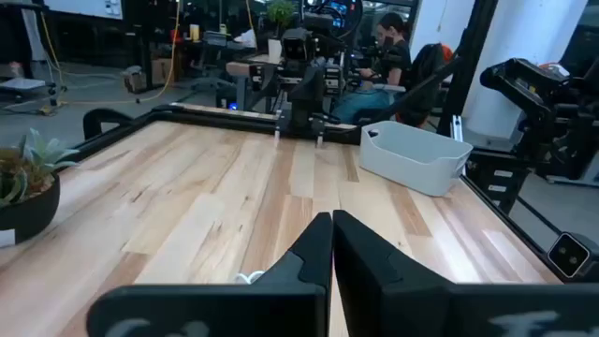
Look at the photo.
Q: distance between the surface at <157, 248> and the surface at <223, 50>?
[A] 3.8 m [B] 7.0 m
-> A
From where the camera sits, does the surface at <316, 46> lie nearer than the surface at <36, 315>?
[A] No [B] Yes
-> A
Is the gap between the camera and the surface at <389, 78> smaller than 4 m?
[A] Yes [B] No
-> A
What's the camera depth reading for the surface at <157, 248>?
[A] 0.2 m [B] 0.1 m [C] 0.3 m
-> C
